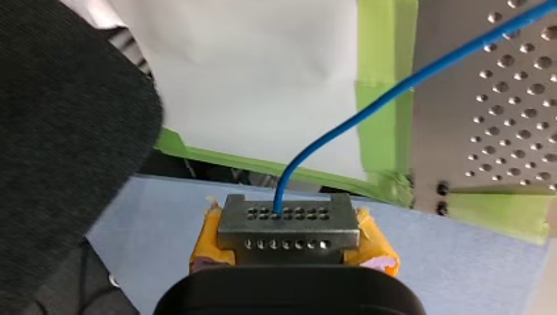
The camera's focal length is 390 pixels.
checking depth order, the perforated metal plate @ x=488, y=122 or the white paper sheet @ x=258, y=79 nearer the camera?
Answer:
The perforated metal plate
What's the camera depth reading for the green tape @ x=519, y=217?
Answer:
33.7 centimetres
